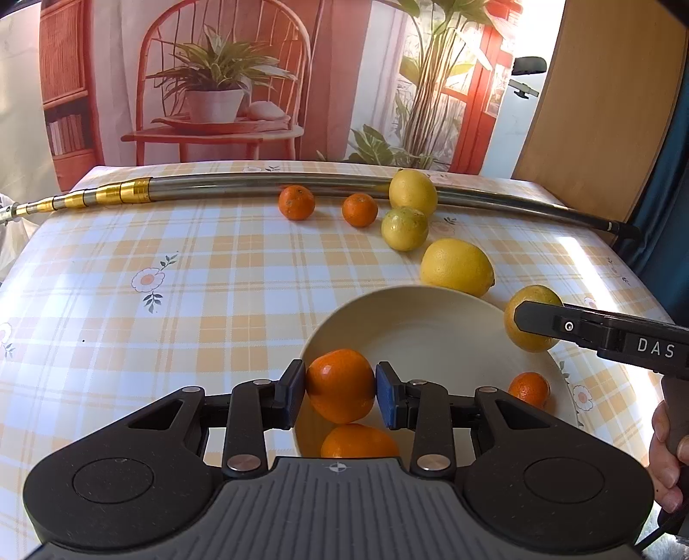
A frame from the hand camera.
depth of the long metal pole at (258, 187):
345 mm.
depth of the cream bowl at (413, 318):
237 mm.
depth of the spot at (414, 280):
288 mm.
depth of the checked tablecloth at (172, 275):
249 mm.
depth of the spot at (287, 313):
239 mm.
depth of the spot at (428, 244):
334 mm.
